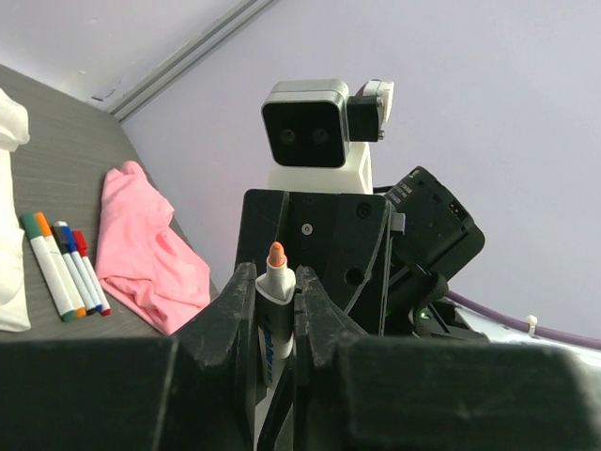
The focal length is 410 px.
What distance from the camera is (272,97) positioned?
0.20m

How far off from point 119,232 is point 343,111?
395mm

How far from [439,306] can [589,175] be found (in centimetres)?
51.1

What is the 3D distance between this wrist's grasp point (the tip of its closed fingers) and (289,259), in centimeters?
5.0

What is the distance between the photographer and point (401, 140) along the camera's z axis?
2.350 ft

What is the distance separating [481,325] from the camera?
32.0 cm

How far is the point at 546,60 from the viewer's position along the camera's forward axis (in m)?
0.68

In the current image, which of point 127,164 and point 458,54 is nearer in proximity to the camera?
point 127,164

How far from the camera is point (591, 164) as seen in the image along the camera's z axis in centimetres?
66.3

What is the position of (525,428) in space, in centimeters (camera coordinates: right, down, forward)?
(1.7, 1.5, 3.0)

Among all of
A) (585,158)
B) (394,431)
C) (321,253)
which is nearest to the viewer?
(394,431)

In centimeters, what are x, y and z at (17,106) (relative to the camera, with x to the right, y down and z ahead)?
(-27.0, -11.4, 37.1)

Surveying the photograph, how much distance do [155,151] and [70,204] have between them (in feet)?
1.07

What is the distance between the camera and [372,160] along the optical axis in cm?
72.3

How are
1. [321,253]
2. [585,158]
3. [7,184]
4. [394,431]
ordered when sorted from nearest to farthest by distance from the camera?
[394,431] < [321,253] < [7,184] < [585,158]

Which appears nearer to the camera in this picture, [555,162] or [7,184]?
[7,184]

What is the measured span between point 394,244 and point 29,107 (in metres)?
0.53

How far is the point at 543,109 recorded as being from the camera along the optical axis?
0.68 meters

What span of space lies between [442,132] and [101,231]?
1.836 feet

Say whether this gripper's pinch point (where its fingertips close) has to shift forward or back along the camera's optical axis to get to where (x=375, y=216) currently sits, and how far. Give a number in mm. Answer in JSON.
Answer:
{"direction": "forward", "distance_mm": 40}

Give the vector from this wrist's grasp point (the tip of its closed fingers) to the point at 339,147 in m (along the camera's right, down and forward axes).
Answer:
(0.030, -0.059, 0.060)

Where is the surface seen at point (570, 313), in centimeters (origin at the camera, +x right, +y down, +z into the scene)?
(42.9, 14.0, 66.3)

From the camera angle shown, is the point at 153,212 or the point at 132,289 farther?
the point at 153,212

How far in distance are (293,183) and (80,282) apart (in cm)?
30.2

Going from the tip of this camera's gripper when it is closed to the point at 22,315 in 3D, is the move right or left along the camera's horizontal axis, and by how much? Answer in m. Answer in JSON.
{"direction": "left", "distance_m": 0.221}

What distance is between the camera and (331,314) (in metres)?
0.10

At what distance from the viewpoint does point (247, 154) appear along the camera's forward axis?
760 millimetres
